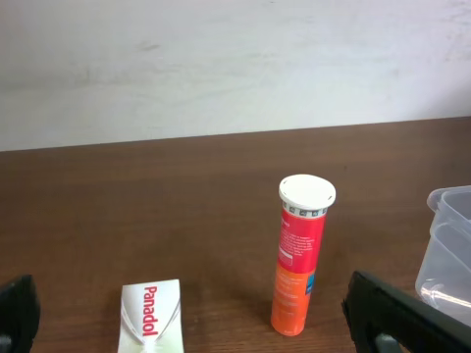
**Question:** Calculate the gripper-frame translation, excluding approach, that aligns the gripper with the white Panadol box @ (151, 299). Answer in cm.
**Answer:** 3.5 cm to the left; 13.4 cm down

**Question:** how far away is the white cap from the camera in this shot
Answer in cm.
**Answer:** 20.0 cm

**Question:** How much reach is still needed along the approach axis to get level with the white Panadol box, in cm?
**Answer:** 12.0 cm

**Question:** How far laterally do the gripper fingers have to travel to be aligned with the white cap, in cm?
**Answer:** 7.1 cm to the right

